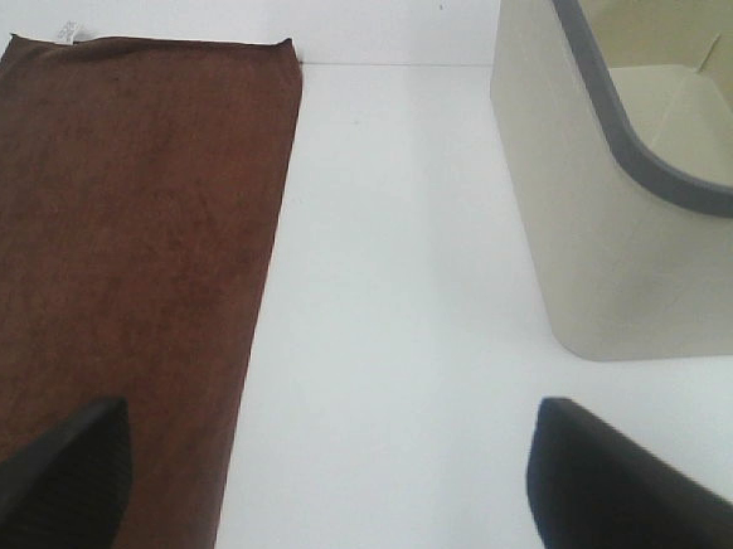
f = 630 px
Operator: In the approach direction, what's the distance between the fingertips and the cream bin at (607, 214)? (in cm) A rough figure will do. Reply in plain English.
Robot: Still 23 cm.
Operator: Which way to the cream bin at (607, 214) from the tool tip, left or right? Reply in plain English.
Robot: Right for the cream bin at (607, 214).
